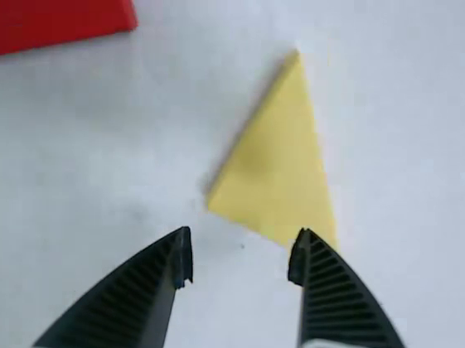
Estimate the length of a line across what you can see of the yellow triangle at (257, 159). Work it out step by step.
Actual span ≈ 3.8 cm
Edge pixels: (224, 166), (318, 148)
Span in pixels = √((318 - 224)² + (166 - 148)²) = 96 px
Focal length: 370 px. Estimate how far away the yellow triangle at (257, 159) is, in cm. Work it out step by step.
Distance from the camera = focal length · actual span / span in pixels = 370 · 3.8 / 96 = 14.6 cm
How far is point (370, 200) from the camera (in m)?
0.16
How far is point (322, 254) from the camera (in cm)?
11.5
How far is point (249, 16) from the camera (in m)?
0.12
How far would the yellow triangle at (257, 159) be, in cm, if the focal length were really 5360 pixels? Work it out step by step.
Distance from the camera = focal length · actual span / span in pixels = 5360 · 3.8 / 96 = 212.2 cm
